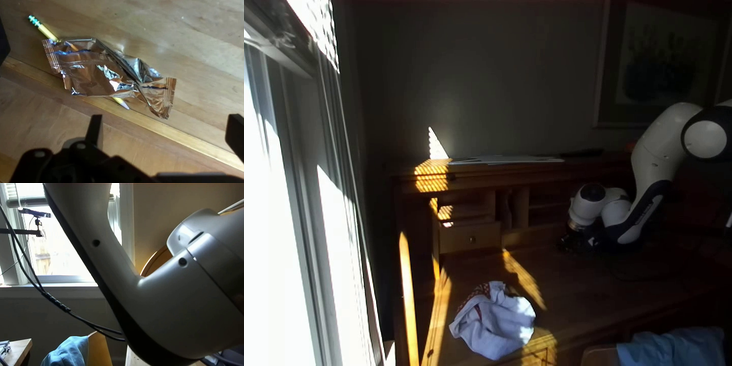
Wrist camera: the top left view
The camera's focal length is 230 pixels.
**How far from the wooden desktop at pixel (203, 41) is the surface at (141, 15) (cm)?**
The distance is about 5.9 cm.

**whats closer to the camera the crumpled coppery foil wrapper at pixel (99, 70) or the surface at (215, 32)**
Closer: the surface at (215, 32)

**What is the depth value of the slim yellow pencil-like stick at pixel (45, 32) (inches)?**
Roughly 10.7 in.

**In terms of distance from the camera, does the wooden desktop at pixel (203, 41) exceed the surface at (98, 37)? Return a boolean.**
False

